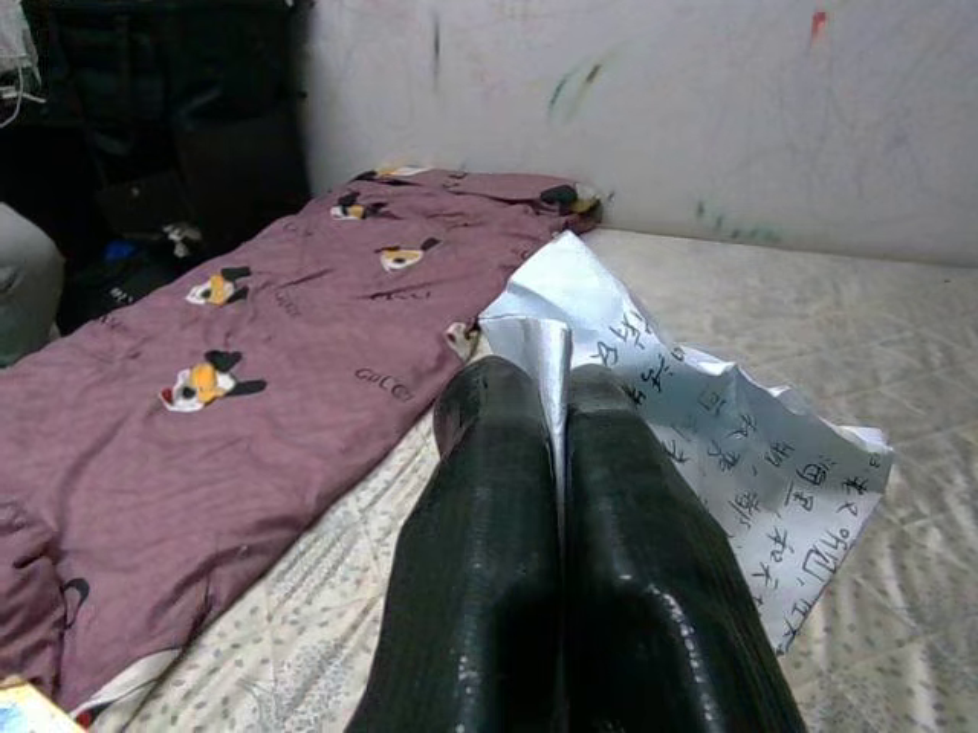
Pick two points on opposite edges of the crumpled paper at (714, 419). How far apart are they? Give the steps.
Physical size ~ 7.4 cm
Opposite edges: (549, 243), (844, 557)
Apparent size = sqrt((844 - 549)**2 + (557 - 243)**2) = 431 px
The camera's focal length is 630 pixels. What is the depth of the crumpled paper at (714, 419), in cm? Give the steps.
Distance = focal length * physical size / apparent size = 630 * 7.4 / 431 = 10.8 cm
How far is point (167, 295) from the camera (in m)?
1.083
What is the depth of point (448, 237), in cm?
120.0
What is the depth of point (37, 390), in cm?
83.6
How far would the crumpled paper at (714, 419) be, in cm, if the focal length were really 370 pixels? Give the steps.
Distance = focal length * physical size / apparent size = 370 * 7.4 / 431 = 6.4 cm
